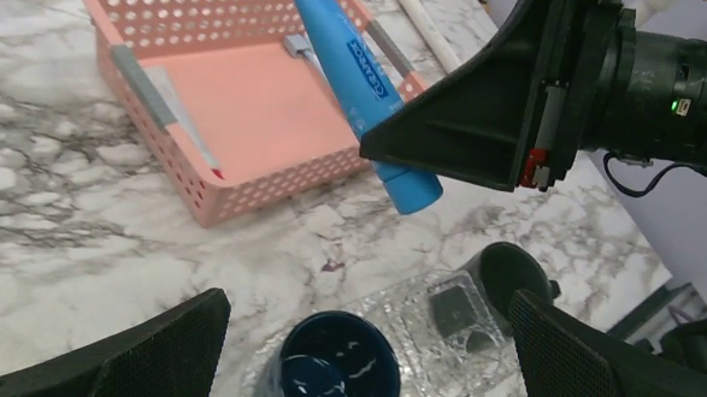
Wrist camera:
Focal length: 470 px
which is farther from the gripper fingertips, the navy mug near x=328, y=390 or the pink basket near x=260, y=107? the pink basket
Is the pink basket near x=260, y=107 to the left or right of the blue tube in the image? left
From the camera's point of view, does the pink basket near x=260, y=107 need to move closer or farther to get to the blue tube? closer
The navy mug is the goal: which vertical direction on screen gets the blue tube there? down
